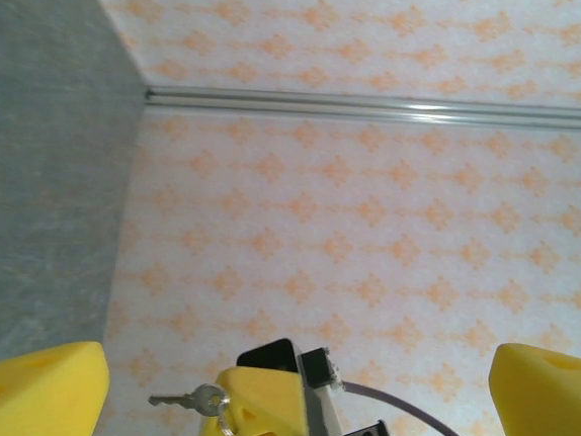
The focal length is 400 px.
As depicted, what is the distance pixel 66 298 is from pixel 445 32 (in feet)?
2.044

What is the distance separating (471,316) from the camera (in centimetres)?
67.6

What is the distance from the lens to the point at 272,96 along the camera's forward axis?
74.6 cm

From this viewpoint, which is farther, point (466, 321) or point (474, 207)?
point (474, 207)

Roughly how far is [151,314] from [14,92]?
413mm

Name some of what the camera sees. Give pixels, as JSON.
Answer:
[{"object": "key", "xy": [183, 401]}]

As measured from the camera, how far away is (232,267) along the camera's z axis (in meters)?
0.689

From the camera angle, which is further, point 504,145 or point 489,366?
point 504,145

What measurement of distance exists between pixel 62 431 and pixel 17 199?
1.204 ft

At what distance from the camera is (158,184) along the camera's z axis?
2.381ft

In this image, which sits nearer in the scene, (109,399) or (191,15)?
(191,15)

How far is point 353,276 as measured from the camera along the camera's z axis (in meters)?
0.689

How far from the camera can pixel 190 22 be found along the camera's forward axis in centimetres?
58.4

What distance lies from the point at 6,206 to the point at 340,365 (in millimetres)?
514

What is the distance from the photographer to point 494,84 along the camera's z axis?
0.689 m

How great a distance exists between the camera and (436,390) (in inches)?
25.35

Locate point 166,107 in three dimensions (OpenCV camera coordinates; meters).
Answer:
(-0.236, -0.210, 0.753)

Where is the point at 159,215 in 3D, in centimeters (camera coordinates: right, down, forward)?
(-23.4, -0.4, 71.0)
